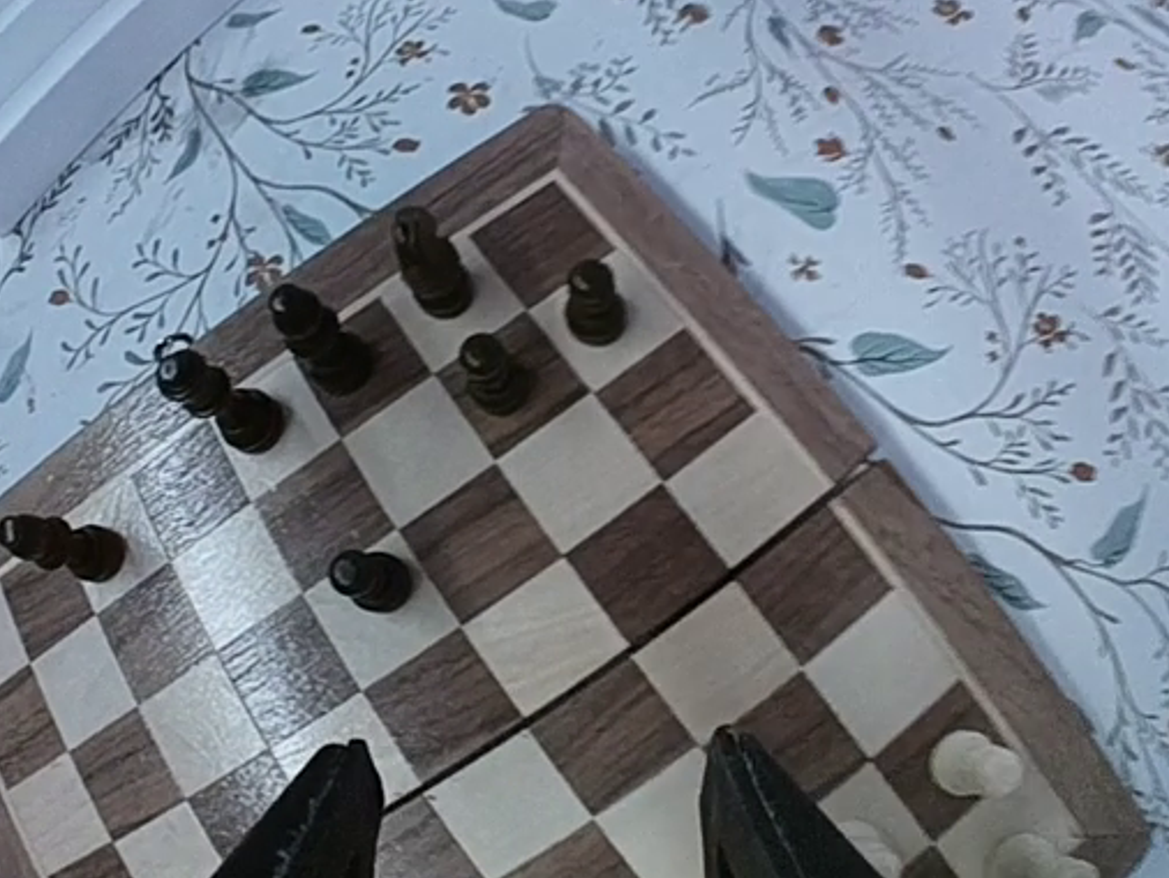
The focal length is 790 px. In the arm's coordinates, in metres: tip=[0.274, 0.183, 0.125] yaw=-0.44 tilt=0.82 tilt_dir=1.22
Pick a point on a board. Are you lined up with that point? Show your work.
Board: pixel (668, 553)
Going straight down, the gripper lands at: (569, 729)
Gap right in the picture ≈ 0.026 m
Gap up in the picture ≈ 0.042 m
Picture right, in the arm's axes = (cos(yaw), sin(yaw)) = (cos(-0.44), sin(-0.44)) = (0.905, -0.426)
Picture up, in the arm's axes = (-sin(yaw), cos(yaw)) = (0.426, 0.905)
Move = gap right · picture right + gap up · picture up = 0.026 · (0.905, -0.426) + 0.042 · (0.426, 0.905) = (0.041, 0.027) m
New position = tip + move = (0.274, 0.183) + (0.041, 0.027) = (0.315, 0.210) m
Distance to move = √(0.041² + 0.027²) = 0.049 m
Lined up (within 0.02 m)? 0.049 ≥ 0.02, so no
